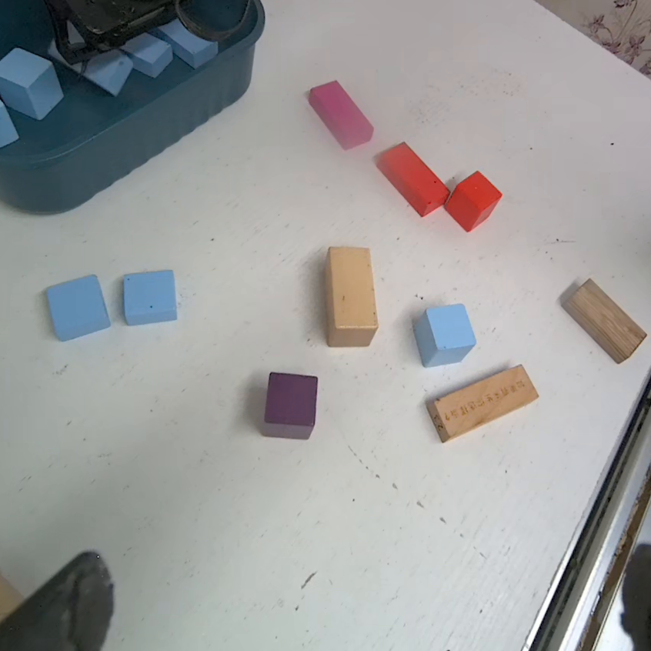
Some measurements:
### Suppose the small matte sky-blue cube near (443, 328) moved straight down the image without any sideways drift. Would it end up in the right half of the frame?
Yes

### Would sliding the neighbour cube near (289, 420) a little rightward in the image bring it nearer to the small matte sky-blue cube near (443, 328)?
Yes

